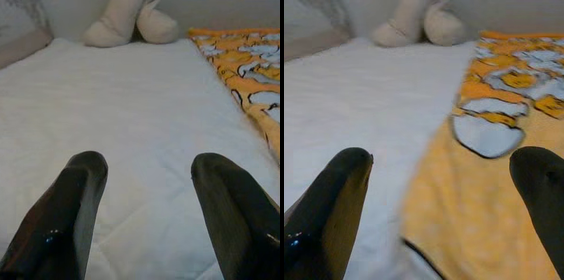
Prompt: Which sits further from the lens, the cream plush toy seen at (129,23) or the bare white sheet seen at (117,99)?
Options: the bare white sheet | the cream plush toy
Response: the cream plush toy

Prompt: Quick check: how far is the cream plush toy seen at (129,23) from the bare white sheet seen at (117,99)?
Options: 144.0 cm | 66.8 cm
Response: 66.8 cm

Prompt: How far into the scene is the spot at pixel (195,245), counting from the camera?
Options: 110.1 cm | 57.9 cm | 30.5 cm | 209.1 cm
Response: 30.5 cm

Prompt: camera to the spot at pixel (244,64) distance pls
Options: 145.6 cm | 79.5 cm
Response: 79.5 cm

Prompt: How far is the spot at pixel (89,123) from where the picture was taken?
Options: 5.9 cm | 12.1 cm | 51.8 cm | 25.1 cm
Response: 51.8 cm

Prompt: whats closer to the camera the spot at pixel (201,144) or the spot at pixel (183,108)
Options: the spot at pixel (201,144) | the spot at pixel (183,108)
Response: the spot at pixel (201,144)

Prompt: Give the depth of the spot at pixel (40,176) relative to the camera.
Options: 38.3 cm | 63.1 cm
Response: 38.3 cm

